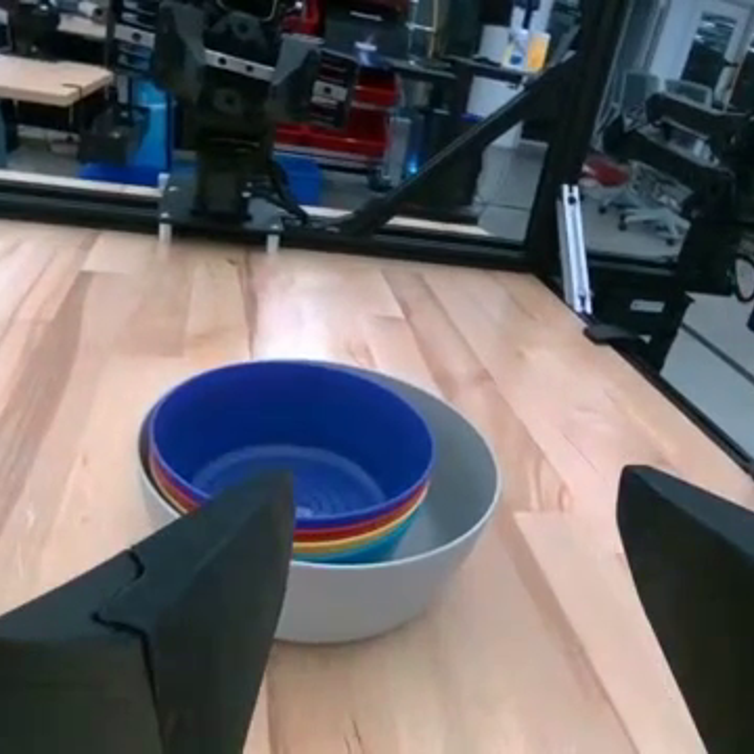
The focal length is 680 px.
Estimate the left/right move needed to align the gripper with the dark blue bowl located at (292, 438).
Left by 6.5 centimeters.
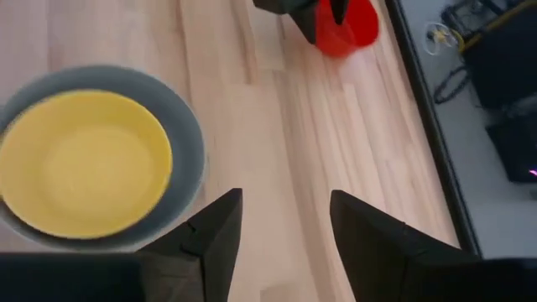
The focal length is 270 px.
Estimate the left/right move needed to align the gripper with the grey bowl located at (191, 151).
Left by 8.3 centimeters.
